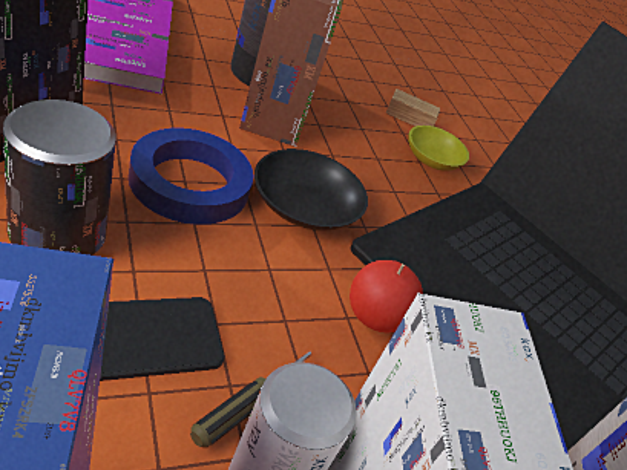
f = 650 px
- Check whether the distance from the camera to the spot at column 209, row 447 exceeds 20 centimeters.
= yep
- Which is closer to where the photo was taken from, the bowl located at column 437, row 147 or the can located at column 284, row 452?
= can
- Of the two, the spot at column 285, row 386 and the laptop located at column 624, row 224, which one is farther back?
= laptop located at column 624, row 224
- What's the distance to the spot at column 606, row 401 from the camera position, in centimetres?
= 57.4
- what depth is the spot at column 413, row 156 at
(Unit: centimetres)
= 80.3
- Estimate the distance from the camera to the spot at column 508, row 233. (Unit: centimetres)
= 72.0
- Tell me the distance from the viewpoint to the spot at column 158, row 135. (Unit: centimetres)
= 64.8
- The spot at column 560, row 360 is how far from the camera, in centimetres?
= 59.6
